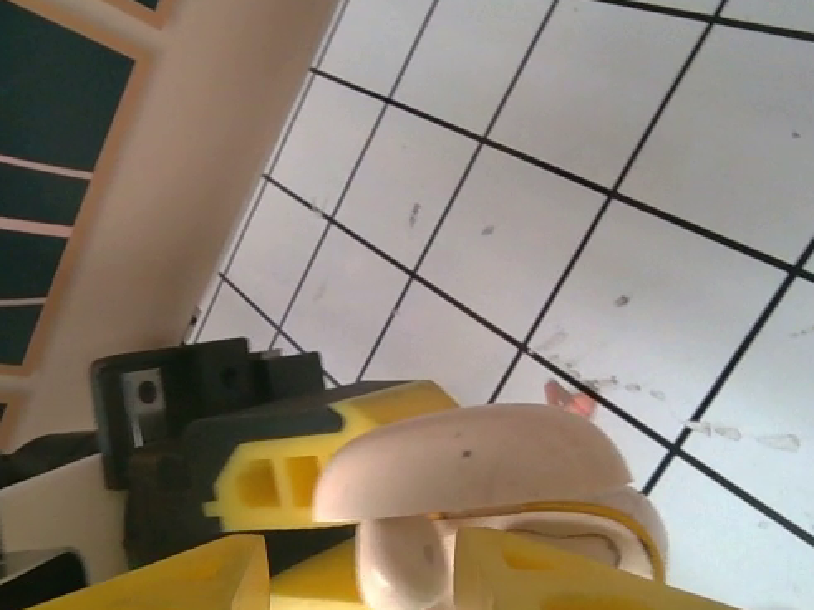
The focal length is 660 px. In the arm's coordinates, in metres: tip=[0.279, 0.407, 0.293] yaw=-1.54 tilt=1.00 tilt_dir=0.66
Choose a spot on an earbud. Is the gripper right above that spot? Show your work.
Earbud: pixel (403, 566)
Going straight down, the gripper lands at: (449, 556)
Error right in the picture: about -0.007 m
Error up in the picture: about -0.002 m
Picture right, in the arm's axes = (cos(yaw), sin(yaw)) = (cos(-1.54), sin(-1.54)) = (0.031, -1.000)
Picture up, in the arm's axes = (-sin(yaw), cos(yaw)) = (1.000, 0.031)
Move = error right * picture right + error up * picture up = -0.007 * (0.031, -1.000) + (-0.002) * (1.000, 0.031) = (-0.002, 0.007) m
Goal = tip + move = (0.279, 0.407) + (-0.002, 0.007) = (0.277, 0.414) m
Length of the move = sqrt((-0.002)^2 + 0.007^2) = 0.007 m
Lined up (within 0.02 m)? 0.007 < 0.02, so yes
